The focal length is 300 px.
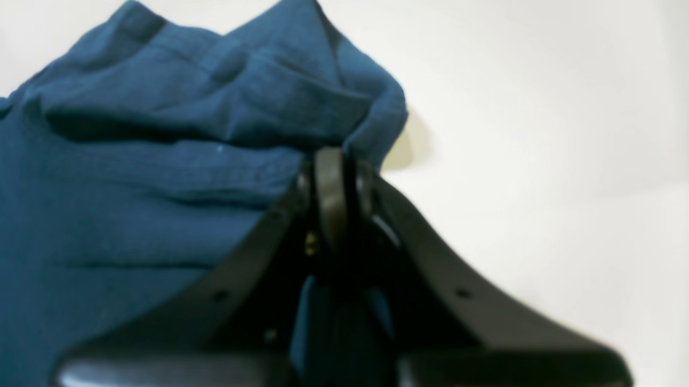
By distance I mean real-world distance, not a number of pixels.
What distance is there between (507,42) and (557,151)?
4.9cm

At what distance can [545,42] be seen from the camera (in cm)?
11.6

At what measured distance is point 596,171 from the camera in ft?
0.335

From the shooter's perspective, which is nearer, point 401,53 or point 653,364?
point 653,364

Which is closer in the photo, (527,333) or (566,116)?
(527,333)

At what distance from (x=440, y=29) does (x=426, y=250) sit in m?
0.100

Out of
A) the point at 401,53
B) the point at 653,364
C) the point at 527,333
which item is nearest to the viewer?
the point at 527,333

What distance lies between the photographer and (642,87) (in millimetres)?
107

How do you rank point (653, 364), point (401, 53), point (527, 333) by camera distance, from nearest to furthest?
1. point (527, 333)
2. point (653, 364)
3. point (401, 53)

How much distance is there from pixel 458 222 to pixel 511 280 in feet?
0.081

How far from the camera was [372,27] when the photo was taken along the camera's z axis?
12.7 centimetres

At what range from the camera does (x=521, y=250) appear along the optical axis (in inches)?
3.90

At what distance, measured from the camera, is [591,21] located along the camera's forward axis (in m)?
0.116

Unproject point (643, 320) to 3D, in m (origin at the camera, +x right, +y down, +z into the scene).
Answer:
(0.093, 0.039, 0.090)

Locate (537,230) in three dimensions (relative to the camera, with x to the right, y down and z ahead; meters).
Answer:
(0.065, 0.012, 0.100)

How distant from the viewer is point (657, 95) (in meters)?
0.106

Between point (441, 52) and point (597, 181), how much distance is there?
7.5 cm

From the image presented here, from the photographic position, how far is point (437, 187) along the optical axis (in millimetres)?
108

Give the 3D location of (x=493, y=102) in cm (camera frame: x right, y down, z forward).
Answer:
(5.7, -3.5, 11.3)

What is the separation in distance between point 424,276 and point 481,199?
0.055 metres

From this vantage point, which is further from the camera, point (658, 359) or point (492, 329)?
point (658, 359)

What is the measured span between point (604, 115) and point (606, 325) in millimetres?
73

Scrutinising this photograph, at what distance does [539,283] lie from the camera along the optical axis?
9.6 centimetres
